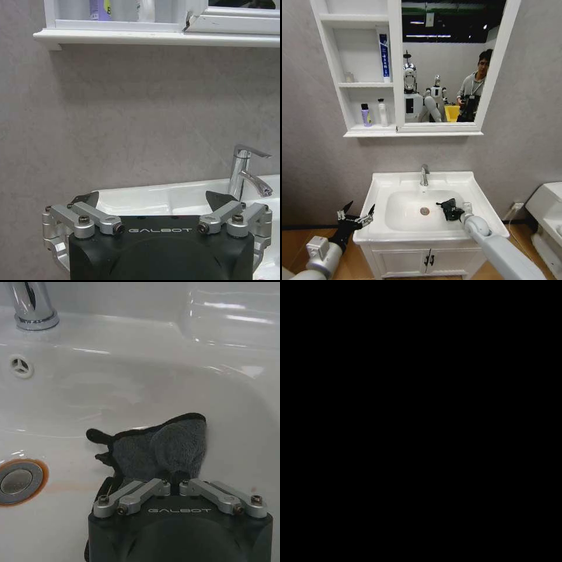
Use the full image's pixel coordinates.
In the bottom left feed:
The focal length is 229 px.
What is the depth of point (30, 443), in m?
0.31
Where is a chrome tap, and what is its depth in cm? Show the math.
Pixel: (31, 305)
Endpoints: (14, 308), (49, 299)
Apparent span = sqrt((49 - 14)^2 + (308 - 299)^2) = 36 px
Actual span: about 4.2 cm
Depth = focal length * actual span / apparent span = 229 * 4.2 / 36 = 26.7 cm
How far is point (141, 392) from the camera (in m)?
0.28
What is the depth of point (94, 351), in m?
0.26
